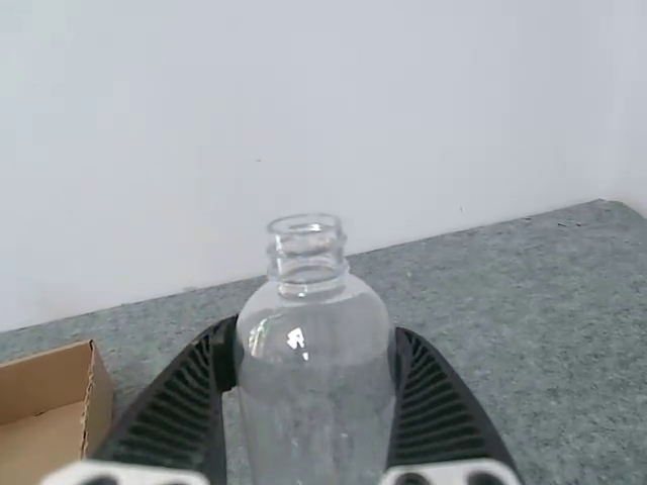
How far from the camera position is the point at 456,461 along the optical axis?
0.262ft

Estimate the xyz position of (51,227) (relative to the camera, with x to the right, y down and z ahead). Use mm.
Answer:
(-297, -16, 482)

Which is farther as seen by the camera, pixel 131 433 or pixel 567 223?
pixel 567 223

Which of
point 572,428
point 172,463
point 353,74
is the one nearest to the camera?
point 172,463

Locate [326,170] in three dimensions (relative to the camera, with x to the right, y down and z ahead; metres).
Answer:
(-0.008, -0.088, 0.550)

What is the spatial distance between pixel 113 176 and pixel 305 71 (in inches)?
9.21

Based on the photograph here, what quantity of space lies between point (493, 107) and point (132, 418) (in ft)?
1.916

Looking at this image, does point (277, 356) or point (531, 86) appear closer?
point (277, 356)

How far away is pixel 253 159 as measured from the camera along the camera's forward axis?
20.47 inches

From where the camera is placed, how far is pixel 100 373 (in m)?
0.393

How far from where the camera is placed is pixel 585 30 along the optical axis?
566mm

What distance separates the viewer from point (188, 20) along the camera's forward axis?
45.1 cm

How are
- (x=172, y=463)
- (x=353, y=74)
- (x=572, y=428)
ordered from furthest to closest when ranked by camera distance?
1. (x=353, y=74)
2. (x=572, y=428)
3. (x=172, y=463)

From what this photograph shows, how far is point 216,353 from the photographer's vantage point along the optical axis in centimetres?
11.4

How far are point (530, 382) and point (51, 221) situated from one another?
19.67 inches

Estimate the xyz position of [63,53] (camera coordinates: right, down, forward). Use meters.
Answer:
(-0.256, -0.181, 0.434)

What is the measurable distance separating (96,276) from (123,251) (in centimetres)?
4.4

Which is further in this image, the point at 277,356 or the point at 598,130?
the point at 598,130

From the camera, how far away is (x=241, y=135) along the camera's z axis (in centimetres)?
50.5

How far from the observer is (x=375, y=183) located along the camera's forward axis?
0.576 meters

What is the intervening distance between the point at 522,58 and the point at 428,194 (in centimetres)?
19.8

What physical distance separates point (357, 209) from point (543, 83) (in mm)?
286

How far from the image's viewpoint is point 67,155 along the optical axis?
1.521 feet
